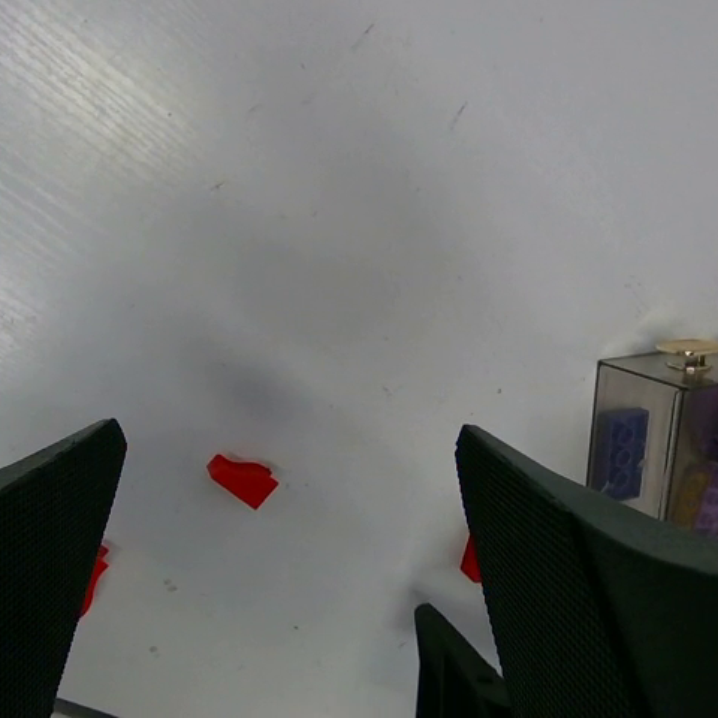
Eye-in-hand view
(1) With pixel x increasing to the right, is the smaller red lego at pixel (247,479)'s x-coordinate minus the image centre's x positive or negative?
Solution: negative
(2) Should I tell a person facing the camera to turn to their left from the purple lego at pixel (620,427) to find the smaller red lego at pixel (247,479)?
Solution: no
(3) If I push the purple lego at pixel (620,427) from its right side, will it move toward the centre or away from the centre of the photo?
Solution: toward the centre
